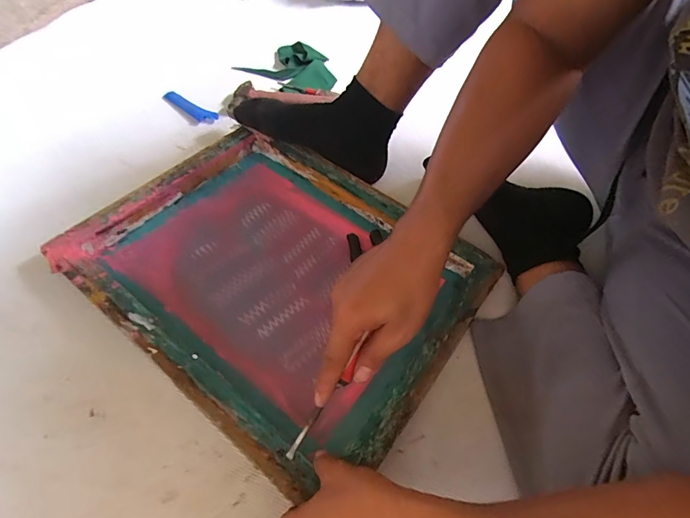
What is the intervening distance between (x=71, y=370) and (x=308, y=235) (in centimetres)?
31.0

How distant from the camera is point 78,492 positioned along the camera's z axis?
383 millimetres

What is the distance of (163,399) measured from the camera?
435 millimetres

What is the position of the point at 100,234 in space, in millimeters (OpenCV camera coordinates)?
(-307, -32, 509)

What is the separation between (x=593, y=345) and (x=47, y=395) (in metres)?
0.551

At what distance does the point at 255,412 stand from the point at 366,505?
0.155m

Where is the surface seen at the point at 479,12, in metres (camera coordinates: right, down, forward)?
(0.156, -0.286, 0.460)

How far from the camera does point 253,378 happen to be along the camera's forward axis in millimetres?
440

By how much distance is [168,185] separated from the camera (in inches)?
21.88

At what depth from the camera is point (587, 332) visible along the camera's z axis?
0.415 m

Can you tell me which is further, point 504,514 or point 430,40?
point 430,40

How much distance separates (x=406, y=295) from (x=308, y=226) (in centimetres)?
26.5

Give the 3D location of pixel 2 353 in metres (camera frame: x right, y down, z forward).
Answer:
(-0.375, 0.103, 0.451)

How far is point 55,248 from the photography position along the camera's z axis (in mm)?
481

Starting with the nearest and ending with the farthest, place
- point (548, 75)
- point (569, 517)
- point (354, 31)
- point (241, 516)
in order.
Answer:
1. point (569, 517)
2. point (548, 75)
3. point (241, 516)
4. point (354, 31)

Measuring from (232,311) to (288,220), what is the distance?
0.500ft

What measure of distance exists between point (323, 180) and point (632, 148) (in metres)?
0.378

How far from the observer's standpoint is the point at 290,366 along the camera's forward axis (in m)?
0.462

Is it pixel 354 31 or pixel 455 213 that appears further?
pixel 354 31

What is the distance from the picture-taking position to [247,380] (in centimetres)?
43.5

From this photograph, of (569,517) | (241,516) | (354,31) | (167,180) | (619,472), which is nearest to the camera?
(569,517)

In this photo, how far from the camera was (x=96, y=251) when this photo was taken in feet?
1.718
